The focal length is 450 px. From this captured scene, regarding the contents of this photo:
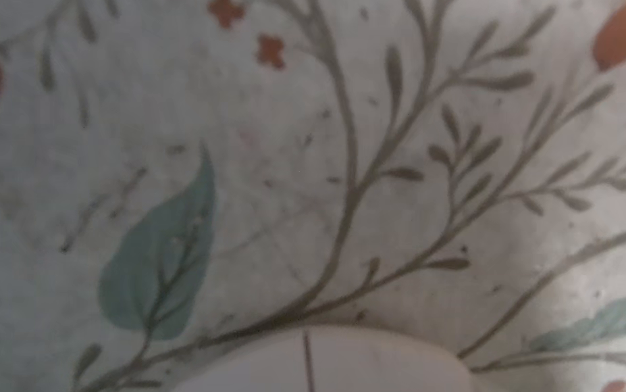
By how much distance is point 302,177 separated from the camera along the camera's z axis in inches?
2.65

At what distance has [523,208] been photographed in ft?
0.22

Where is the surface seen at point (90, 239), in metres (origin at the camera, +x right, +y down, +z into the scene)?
(-0.032, 0.007, 0.072)

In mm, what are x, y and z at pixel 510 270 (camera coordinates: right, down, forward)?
(33, 12, 71)

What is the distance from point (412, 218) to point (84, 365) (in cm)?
6.0

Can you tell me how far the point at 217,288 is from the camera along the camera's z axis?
0.242 ft

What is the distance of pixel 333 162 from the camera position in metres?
0.07

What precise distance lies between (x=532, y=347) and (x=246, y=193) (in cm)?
5.6

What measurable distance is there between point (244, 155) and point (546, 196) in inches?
1.79

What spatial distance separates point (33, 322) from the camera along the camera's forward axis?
0.252ft

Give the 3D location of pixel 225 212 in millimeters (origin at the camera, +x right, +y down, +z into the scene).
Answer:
(-12, 3, 70)

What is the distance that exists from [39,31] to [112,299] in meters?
0.04

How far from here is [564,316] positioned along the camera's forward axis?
7.3cm

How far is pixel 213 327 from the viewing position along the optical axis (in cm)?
7.6

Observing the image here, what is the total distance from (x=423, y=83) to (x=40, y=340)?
0.07m

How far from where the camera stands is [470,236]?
0.07 metres

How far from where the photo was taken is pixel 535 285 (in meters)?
0.07
